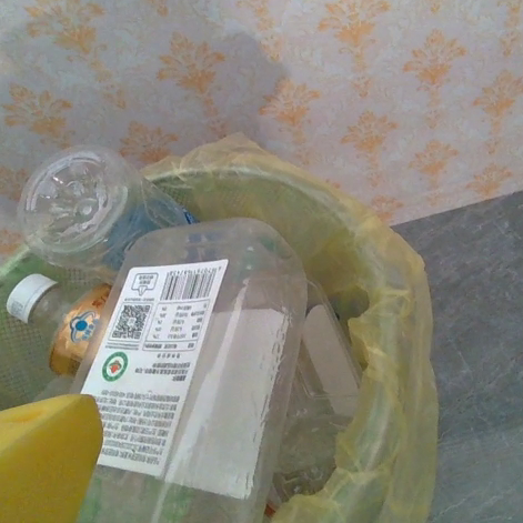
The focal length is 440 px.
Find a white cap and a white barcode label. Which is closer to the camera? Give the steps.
White cap: at (36, 284), depth: about 27.0 cm
White barcode label: at (139, 378), depth: about 17.4 cm
Compare the depths: 17.4 < 27.0
Closer to the camera: white barcode label
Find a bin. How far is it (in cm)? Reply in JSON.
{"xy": [371, 275], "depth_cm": 21.0}
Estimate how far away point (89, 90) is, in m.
0.370
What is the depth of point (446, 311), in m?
0.496
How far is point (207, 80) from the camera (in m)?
0.382
